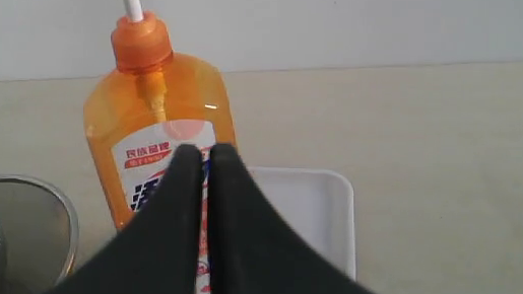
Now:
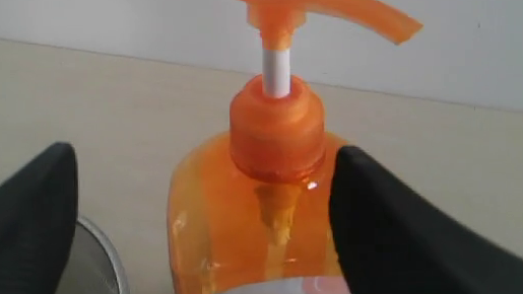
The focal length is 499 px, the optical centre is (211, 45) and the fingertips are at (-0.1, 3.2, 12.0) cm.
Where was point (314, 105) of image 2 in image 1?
[159, 25]
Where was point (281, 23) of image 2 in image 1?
out of view
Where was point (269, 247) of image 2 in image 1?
[142, 110]
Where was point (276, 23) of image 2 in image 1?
out of view
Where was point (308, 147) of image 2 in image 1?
[157, 47]
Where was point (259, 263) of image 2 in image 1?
[136, 119]
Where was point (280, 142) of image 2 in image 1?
[138, 46]
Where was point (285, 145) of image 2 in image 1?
[142, 47]
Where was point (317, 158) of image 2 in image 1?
[165, 55]
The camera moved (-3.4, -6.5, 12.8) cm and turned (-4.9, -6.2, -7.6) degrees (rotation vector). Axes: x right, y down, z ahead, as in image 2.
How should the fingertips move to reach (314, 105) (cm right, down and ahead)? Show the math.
In image 1: (159, 25)
Lens distortion: small
Without the rotation = (159, 25) rotated by (4.9, 6.2, 7.6) degrees = (219, -21)
Disparity in y = -21 - 105 = -126 px
Pixels from centre = -21 - 45 = -66 px
Depth = (focal length * move down - pixels from centre * move ahead) / disparity = (499 * (-6.5) - (-66) * 12.8) / (-126) = (-3243.5 - (-844.8)) / (-126) = -2398.7 / (-126) = 19.0 cm
Right of the camera = (x - centre x) * depth / focal length = (314 - 211) * 19.0 / 499 = 3.9 cm
Down from the camera = (y - centre y) * depth / focal length = (105 - 45) * 19.0 / 499 = 2.3 cm
Offset = (right, down, depth) - fingertips = (3.9, 2.3, 19.0) - (-0.1, 3.2, 12.0) = (4.0, -0.9, 7.0) cm
Would closing now pinch that exact spot? no
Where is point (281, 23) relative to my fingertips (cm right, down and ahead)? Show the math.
In image 1: out of view, so can't triangulate
Depth ~ 17.1 cm
Right of the camera = (x - centre x) * depth / focal length = (281 - 211) * 17.1 / 499 = 2.4 cm
Down from the camera = (y - centre y) * depth / focal length = (23 - 45) * 17.1 / 499 = -0.8 cm
Offset = (right, down, depth) - fingertips = (2.4, -0.8, 17.1) - (-0.1, 3.2, 12.0) = (2.5, -4.0, 5.1) cm
Would closing now pinch that exact spot? no
